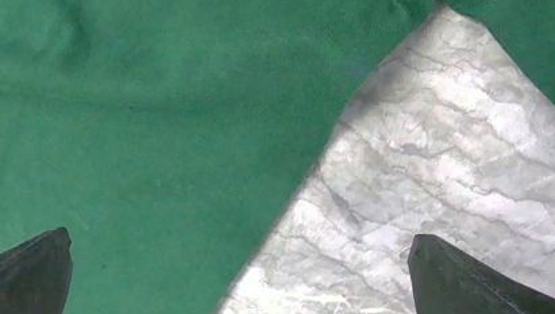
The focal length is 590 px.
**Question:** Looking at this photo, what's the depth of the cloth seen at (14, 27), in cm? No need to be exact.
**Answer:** about 22 cm

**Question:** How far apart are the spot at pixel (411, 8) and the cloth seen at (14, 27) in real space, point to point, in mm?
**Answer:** about 144 mm

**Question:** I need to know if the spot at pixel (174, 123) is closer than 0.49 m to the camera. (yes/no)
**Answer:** yes

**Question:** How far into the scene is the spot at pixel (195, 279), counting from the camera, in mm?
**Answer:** about 228 mm

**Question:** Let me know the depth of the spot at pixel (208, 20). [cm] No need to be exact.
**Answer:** about 20 cm

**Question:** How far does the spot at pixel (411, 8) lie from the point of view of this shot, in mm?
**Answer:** about 183 mm

